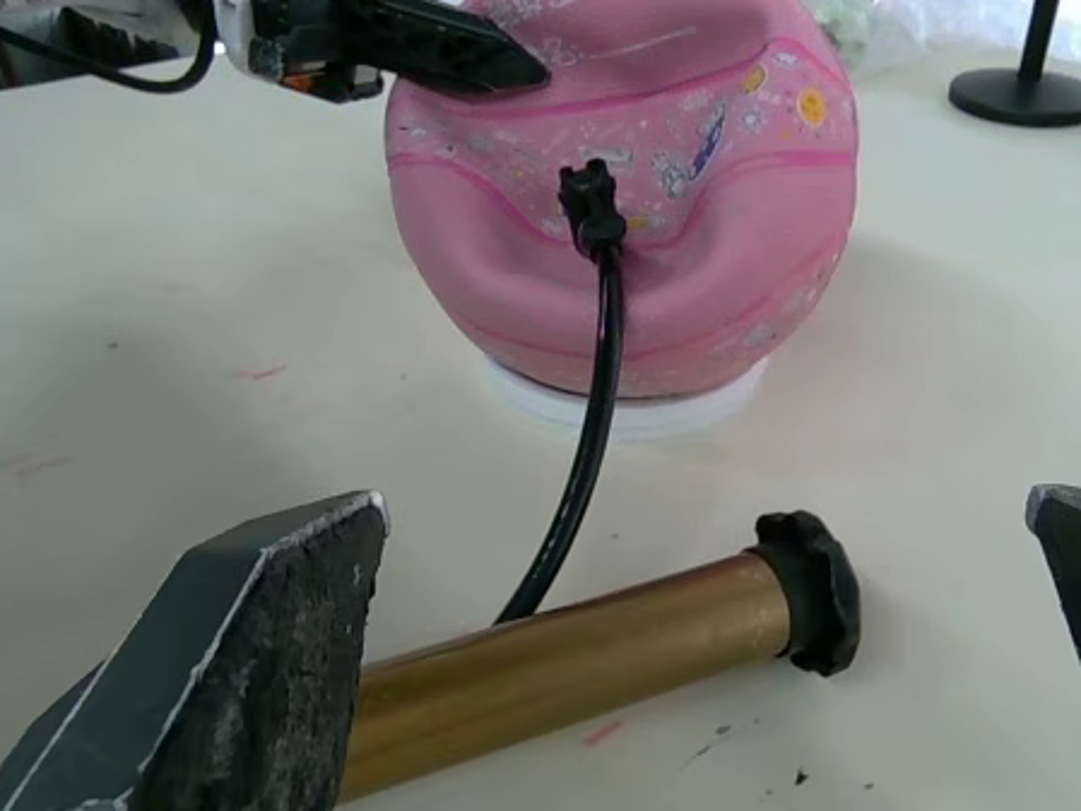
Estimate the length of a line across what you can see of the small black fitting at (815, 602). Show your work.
Actual span ≈ 4.4 cm
Edges: (787, 516), (838, 671)
Span in pixels = √((838 − 787)² + (671 − 516)²) = 163 px
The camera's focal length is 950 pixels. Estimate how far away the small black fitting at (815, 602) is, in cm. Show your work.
Distance from the camera = focal length × actual span / span in pixels = 950 × 4.4 / 163 = 25.6 cm
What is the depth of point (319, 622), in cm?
8.3
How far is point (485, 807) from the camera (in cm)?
23.0
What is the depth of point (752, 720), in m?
0.249
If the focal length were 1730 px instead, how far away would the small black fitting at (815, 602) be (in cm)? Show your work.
Distance from the camera = focal length × actual span / span in pixels = 1730 × 4.4 / 163 = 46.7 cm
